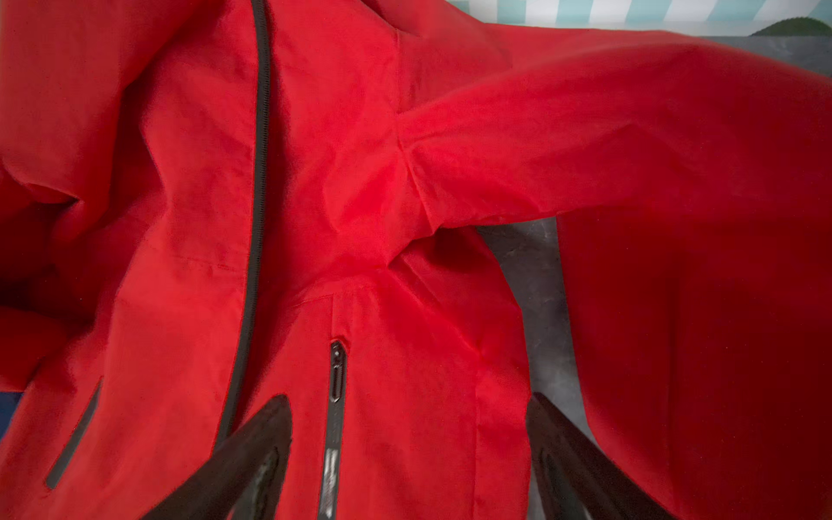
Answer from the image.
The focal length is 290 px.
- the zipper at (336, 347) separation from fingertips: 5 inches
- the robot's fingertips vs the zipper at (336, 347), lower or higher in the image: lower
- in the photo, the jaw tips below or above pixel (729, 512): above
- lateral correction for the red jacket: right
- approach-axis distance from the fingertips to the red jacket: 4 inches
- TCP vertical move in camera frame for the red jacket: up
